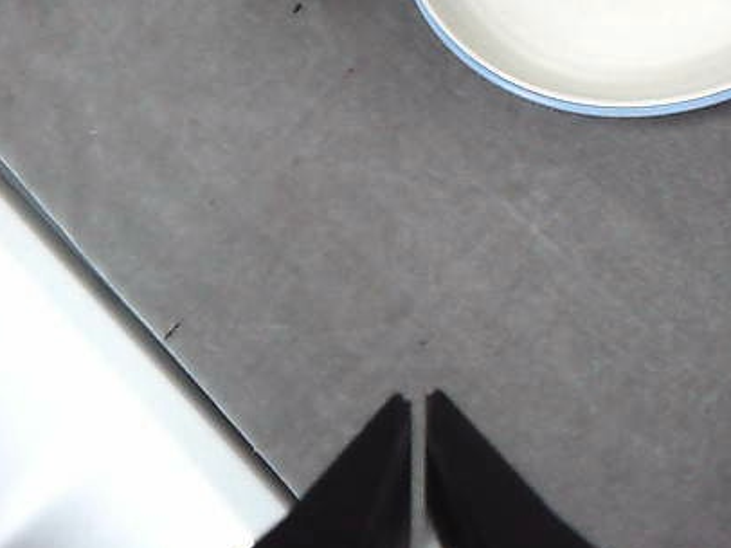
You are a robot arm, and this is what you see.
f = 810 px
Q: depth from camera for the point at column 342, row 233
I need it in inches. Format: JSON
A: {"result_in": 13.7}
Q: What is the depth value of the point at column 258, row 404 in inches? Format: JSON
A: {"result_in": 13.7}
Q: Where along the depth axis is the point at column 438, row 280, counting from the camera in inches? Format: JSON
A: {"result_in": 13.1}
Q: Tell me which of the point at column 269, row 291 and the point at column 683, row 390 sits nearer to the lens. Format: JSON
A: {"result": "point at column 683, row 390"}
